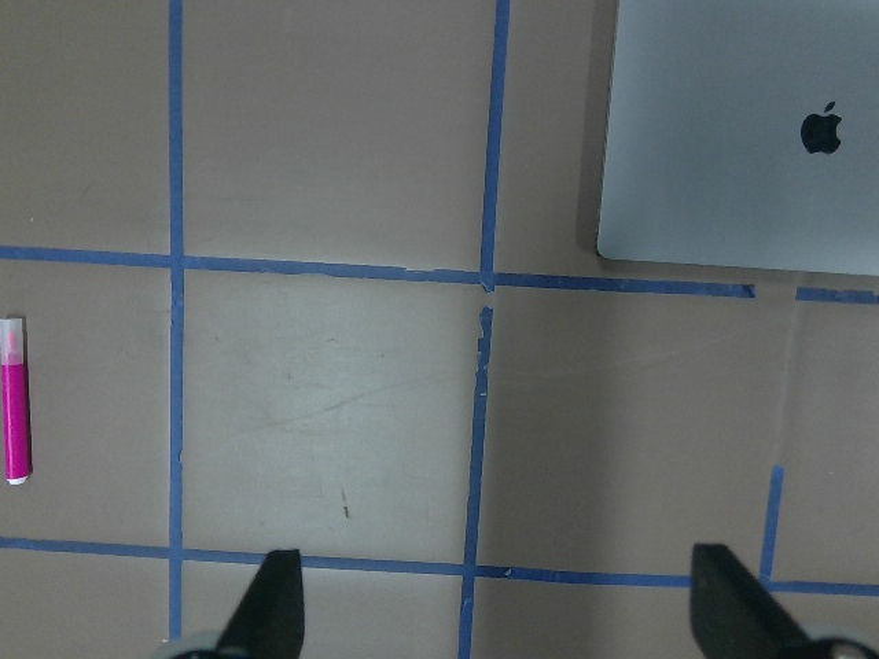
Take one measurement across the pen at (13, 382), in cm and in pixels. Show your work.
Physical size ≈ 13.2 cm
Opposite edges: (10, 318), (19, 484)
Size in pixels = √((19 - 10)² + (484 - 318)²) = 166 px
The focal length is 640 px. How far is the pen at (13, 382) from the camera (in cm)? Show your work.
Depth = focal length · physical size / size in pixels = 640 · 13.2 / 166 = 50.9 cm
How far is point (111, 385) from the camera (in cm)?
49.5
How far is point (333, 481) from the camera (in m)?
0.505
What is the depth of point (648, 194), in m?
0.464
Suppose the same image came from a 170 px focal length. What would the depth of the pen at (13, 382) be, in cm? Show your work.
Depth = focal length · physical size / size in pixels = 170 · 13.2 / 166 = 13.5 cm
